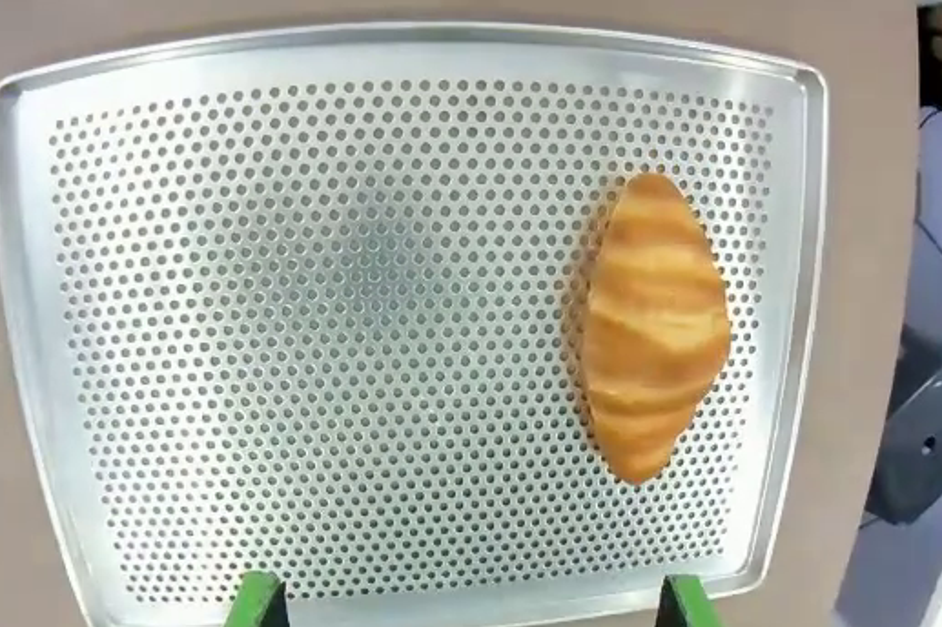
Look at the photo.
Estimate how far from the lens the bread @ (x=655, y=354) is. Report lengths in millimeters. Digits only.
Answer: 272
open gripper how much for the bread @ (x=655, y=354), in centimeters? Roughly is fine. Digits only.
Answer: 7
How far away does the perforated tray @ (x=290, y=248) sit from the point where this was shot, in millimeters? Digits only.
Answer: 280
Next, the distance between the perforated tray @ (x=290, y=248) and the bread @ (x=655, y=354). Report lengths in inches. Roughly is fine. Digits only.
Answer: 6
